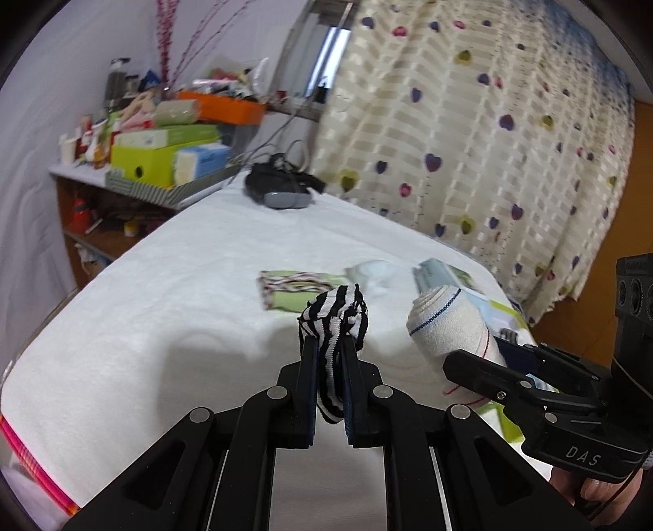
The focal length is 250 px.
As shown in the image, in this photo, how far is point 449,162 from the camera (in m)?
0.685

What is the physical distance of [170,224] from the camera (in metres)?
0.335

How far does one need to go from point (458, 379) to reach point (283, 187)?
1.482ft

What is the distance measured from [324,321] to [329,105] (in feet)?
2.175

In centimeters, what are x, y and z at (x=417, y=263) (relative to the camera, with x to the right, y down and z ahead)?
(19.1, -3.0, 50.2)

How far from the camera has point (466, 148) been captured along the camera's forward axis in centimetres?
62.5

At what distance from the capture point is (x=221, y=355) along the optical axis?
20.6cm

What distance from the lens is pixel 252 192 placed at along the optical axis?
48.2 centimetres

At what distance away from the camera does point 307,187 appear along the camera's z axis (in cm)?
53.0

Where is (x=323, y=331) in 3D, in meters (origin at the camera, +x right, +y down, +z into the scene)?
(-0.001, 0.024, 0.112)

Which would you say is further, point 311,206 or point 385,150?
point 385,150

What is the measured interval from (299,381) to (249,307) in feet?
0.636

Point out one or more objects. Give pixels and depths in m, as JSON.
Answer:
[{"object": "white-covered worktop", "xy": [163, 306], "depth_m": 0.220}, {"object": "dark headset", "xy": [282, 188], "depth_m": 0.468}, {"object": "heart-print curtain", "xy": [469, 135], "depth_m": 0.600}]

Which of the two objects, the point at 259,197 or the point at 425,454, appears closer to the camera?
the point at 425,454

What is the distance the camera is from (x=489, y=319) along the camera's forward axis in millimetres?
314

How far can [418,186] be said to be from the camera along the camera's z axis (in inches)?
30.81

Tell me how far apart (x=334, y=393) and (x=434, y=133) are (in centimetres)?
85.6

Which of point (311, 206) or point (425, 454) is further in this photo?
point (311, 206)
